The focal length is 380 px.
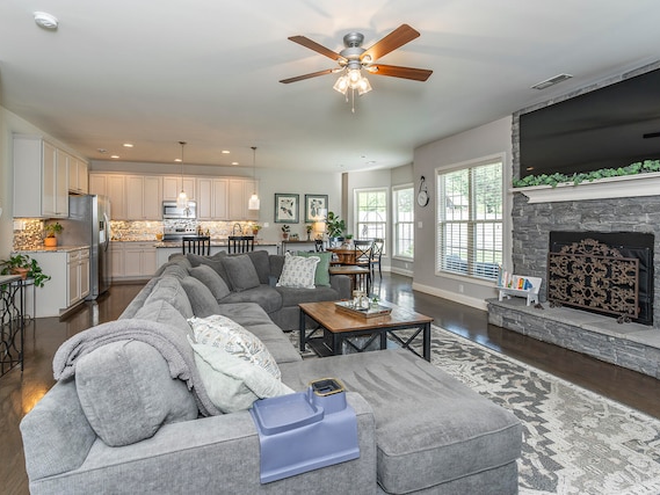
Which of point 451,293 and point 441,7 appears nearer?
point 441,7

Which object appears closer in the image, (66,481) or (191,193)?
(66,481)

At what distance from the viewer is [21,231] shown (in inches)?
211

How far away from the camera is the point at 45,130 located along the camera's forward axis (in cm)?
582

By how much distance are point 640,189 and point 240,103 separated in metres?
4.39

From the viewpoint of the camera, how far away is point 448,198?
6.62m

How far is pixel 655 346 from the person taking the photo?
123 inches

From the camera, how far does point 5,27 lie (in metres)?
2.87

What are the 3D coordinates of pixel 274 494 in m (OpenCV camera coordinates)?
(-0.18, 0.78, 1.18)

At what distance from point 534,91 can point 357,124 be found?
2.33 metres

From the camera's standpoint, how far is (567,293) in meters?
4.35

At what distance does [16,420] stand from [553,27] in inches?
189

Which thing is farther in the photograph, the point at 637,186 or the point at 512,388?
the point at 637,186

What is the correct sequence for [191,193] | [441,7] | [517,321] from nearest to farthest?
[441,7] → [517,321] → [191,193]

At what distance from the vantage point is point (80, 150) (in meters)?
7.25

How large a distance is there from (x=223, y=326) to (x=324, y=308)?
1853 millimetres

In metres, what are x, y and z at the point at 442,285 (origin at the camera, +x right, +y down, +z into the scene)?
(1.98, 0.68, 6.67)

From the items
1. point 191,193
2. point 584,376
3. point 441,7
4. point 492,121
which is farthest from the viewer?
point 191,193

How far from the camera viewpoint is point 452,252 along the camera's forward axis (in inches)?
256

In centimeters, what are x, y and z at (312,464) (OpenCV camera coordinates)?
(-6, 70, 122)

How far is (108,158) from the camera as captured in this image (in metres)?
8.08

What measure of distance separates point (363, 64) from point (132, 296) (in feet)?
19.5

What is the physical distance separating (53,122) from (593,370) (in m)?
7.26
